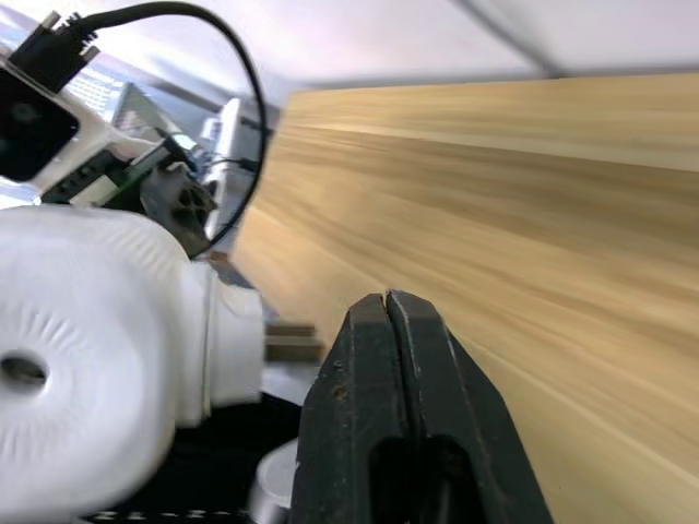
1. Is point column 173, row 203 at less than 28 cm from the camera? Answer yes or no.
Yes
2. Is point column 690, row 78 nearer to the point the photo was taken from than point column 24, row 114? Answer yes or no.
No
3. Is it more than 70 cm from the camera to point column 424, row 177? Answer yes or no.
No
